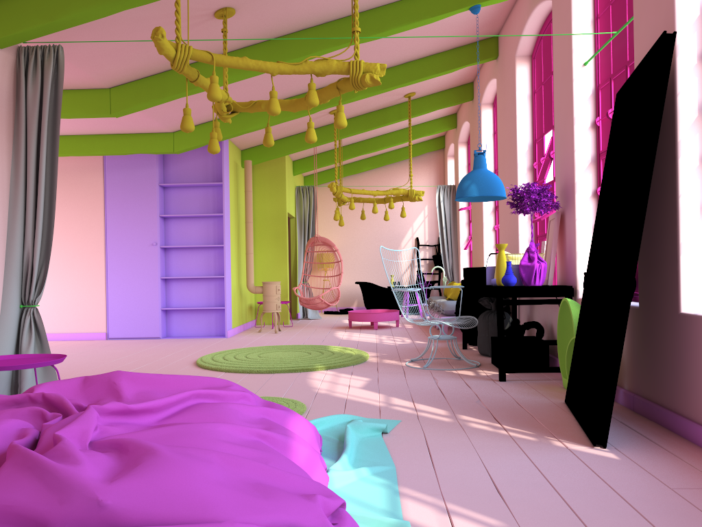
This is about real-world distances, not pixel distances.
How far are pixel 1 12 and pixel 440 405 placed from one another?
420 centimetres

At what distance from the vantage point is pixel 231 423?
255 cm

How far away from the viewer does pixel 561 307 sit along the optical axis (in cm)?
496

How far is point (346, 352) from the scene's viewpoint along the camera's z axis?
6.91m

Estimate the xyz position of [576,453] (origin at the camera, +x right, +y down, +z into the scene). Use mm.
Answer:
(1184, 957, 3186)

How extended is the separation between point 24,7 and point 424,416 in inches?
158

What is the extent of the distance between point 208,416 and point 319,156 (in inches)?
403

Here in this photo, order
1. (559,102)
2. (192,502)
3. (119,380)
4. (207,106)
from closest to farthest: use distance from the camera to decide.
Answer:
(192,502) < (119,380) < (559,102) < (207,106)

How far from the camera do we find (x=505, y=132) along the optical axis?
7889 millimetres

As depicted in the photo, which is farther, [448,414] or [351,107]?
[351,107]

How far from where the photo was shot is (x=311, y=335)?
365 inches

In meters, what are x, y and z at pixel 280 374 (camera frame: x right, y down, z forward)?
(-0.67, 0.99, 5.82)

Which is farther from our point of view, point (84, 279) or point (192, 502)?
point (84, 279)

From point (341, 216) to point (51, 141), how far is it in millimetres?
6055

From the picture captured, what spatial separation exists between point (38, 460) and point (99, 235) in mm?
8091

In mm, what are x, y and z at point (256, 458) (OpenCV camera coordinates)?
(-349, 693, 2249)

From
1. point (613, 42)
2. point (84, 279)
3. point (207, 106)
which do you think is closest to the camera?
point (613, 42)

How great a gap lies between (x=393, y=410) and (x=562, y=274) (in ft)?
7.77

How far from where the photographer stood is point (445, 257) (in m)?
12.5

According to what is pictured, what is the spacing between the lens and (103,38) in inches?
209

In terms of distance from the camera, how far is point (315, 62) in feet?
14.2

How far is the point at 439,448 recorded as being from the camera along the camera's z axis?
10.9ft

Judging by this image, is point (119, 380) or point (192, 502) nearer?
point (192, 502)
